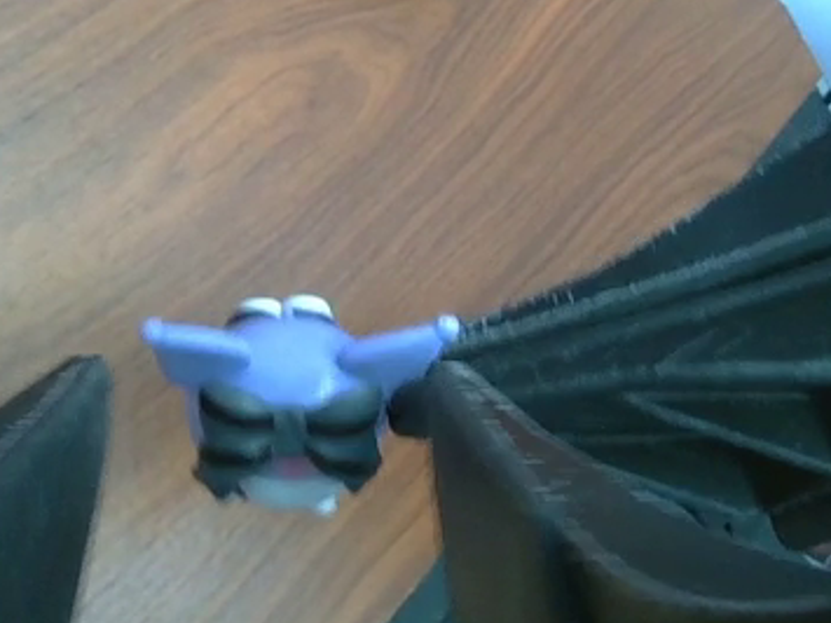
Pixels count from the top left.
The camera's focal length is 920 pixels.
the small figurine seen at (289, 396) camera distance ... 6 inches.
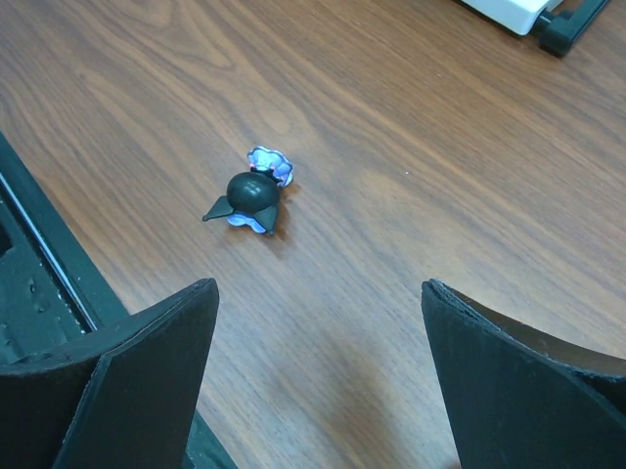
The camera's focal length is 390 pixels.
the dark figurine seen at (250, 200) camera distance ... 10 inches.
